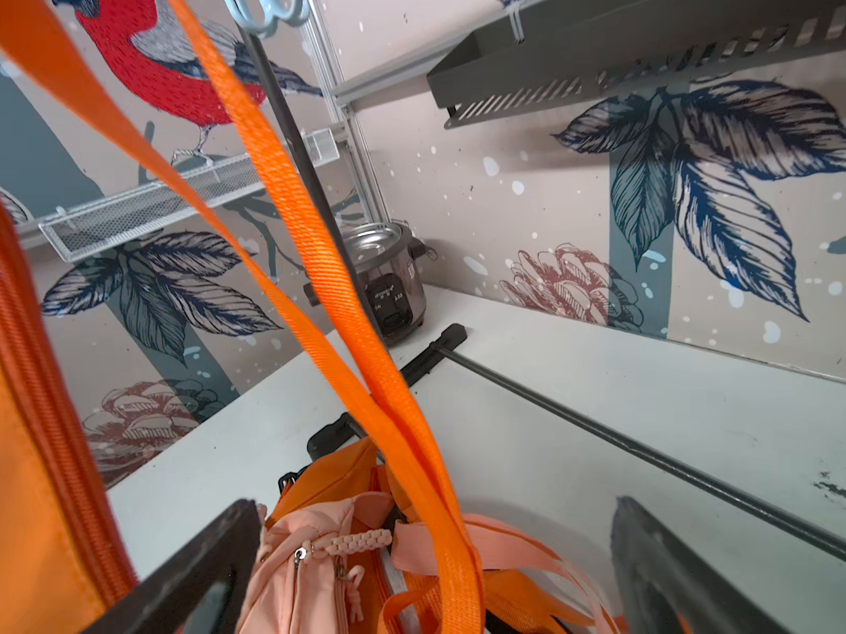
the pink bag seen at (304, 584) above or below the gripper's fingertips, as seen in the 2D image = below
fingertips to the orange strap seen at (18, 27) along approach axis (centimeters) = 4.0
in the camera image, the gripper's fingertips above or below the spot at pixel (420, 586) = above
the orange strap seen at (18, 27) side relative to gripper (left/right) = left
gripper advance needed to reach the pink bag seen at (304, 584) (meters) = 0.106
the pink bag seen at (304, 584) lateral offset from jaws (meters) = 0.108 to the left
